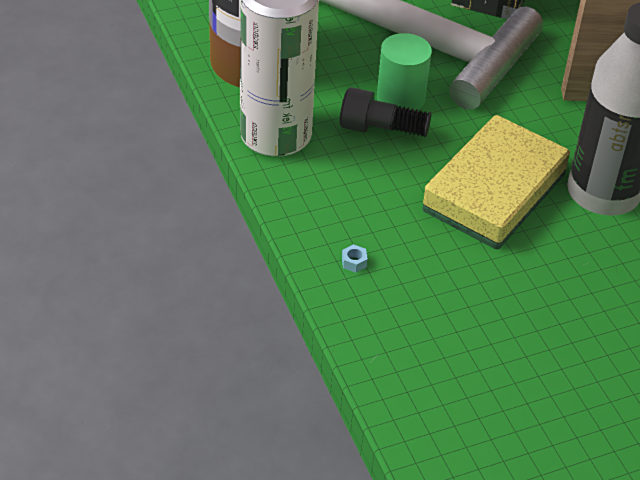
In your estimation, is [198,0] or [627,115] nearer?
[627,115]

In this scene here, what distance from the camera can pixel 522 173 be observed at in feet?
3.208

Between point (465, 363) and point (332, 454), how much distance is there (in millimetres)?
848

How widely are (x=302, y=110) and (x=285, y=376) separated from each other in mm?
851

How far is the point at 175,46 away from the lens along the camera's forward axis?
109.7cm

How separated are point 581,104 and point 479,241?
17.4 cm

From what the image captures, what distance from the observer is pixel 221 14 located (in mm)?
1027

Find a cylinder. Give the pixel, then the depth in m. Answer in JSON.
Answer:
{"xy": [404, 70], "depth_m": 1.023}

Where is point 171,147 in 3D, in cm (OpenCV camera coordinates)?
(-22.3, -13.9, 208.1)

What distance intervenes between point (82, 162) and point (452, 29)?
1.066 meters

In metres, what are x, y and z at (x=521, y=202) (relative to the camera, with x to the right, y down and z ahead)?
(0.139, -0.026, 0.958)

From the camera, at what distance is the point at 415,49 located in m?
1.032

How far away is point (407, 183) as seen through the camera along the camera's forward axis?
39.44 inches

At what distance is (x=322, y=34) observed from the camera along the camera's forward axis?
1.116 m

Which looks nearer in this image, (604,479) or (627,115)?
(604,479)

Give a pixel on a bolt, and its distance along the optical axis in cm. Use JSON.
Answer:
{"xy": [380, 114], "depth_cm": 101.9}

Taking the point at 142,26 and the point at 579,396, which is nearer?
the point at 579,396

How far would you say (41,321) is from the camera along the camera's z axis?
183.9 cm

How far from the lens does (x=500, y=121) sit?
1015mm
